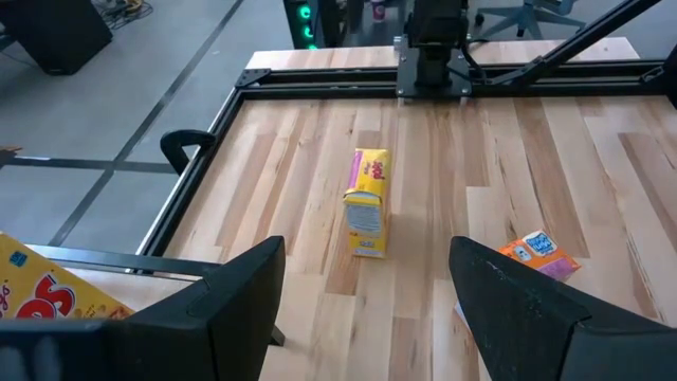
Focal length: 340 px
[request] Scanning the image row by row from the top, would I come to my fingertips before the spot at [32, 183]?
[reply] No.
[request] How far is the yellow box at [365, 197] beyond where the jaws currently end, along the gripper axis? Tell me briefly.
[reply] Still 22.0 cm.
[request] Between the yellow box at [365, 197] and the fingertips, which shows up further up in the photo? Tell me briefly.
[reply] The yellow box at [365, 197] is further up in the photo.
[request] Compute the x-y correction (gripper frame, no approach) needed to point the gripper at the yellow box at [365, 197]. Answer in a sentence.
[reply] The gripper should go 1.3 cm right and 6.4 cm down.
